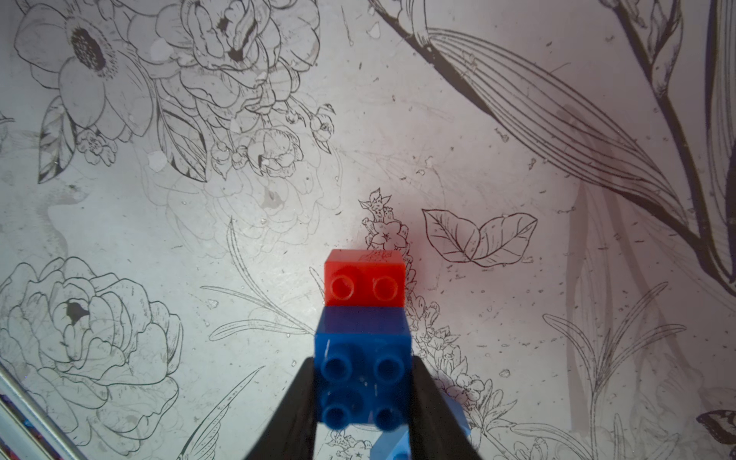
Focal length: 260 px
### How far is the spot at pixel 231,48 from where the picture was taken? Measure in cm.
That's 14.2 centimeters.

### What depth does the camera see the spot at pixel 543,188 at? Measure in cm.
That's 14.7 centimeters.

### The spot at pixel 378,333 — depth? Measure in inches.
Maybe 3.3 inches.

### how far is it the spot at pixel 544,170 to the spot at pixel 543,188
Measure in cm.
My estimate is 0.9 centimeters.

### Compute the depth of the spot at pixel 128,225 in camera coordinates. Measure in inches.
Roughly 6.3 inches.

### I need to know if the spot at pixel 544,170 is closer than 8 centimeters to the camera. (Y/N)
N

